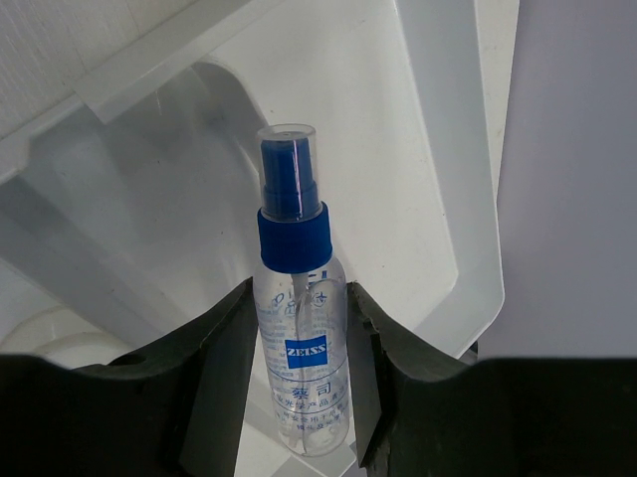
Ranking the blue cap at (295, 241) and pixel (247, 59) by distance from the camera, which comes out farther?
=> pixel (247, 59)
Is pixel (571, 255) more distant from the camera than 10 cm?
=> Yes.
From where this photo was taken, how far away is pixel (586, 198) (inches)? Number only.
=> 10.0
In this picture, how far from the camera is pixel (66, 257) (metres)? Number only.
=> 0.135
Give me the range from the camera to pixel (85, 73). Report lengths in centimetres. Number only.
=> 12.0
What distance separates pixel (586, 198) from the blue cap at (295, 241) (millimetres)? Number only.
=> 233
